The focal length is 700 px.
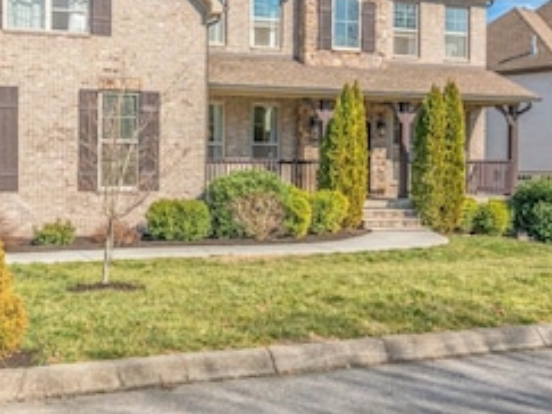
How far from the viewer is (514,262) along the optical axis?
1158 centimetres

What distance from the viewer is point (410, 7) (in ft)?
67.0

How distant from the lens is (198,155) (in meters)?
15.3

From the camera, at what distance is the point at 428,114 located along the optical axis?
55.7 feet

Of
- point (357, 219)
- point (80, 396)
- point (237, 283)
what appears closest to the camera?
point (80, 396)

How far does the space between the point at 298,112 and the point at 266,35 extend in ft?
7.40

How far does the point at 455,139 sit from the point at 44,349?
13.4m

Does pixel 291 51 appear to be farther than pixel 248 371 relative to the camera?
Yes

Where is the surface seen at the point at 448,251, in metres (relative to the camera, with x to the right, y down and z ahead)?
(3.10, 0.78, 13.47)

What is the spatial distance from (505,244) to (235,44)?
8.15 metres

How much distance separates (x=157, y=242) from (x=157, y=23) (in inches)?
187

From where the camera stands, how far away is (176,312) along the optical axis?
700 cm

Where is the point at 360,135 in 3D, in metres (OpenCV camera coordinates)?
(1.88, -1.69, 16.50)

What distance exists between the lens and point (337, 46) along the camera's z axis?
62.5ft

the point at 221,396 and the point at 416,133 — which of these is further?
the point at 416,133

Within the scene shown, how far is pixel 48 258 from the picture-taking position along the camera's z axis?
11.7m

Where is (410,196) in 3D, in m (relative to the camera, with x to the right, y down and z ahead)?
(3.28, -0.31, 18.20)

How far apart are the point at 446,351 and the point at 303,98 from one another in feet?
40.4

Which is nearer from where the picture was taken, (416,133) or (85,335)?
(85,335)

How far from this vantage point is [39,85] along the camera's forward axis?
1365 cm

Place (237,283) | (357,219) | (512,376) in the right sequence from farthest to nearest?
(357,219) → (237,283) → (512,376)

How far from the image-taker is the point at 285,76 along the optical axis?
1745 cm

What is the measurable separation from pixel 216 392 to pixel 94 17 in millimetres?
10909
